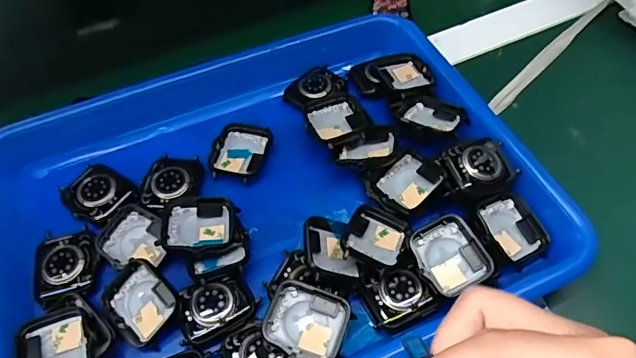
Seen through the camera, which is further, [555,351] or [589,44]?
[589,44]

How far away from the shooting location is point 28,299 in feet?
0.945

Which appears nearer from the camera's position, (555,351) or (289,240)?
(555,351)

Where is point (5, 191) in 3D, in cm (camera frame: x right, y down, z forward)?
(-19.9, 0.8, 32.1)

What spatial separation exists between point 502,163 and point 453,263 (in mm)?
73

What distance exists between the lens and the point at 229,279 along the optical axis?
0.952ft

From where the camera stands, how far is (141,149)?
355 mm

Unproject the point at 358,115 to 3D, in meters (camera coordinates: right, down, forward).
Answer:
(0.028, -0.044, 0.347)

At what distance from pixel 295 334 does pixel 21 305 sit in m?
0.155

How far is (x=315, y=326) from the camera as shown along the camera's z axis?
0.273 m

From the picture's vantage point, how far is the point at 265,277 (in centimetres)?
29.4

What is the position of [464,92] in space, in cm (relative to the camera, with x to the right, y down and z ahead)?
(10.4, -6.1, 35.6)

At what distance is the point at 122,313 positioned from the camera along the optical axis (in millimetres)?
286

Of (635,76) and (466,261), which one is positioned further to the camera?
(635,76)

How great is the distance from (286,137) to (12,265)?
187mm

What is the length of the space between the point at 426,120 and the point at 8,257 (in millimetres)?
278

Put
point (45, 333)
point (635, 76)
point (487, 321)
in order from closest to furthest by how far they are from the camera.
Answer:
point (487, 321), point (45, 333), point (635, 76)

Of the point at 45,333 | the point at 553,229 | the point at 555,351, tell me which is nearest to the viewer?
the point at 555,351

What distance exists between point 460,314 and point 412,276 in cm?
8.6

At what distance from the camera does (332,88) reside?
0.377 m

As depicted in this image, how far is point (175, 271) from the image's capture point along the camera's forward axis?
11.84 inches

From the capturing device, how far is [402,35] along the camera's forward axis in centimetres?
39.4
